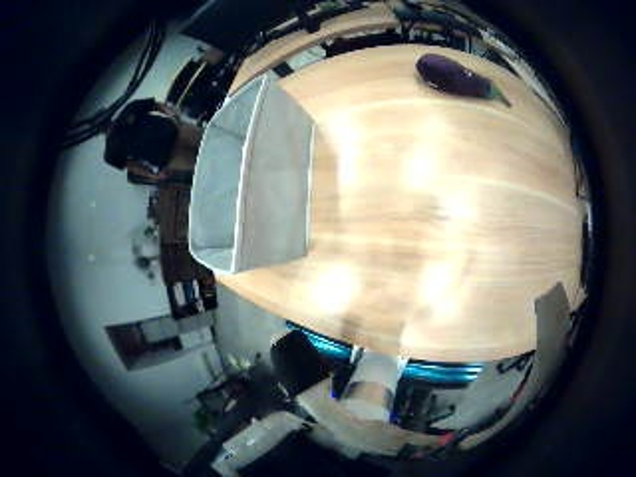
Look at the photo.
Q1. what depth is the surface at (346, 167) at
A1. 26.5 centimeters.

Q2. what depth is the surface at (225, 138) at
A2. 31.9 centimeters.

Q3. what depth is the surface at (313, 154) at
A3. 30.2 centimeters.

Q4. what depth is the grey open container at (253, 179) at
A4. 18.2 centimeters.

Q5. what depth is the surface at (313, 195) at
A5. 30.2 centimeters.

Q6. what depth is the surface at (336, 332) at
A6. 27.5 centimeters.

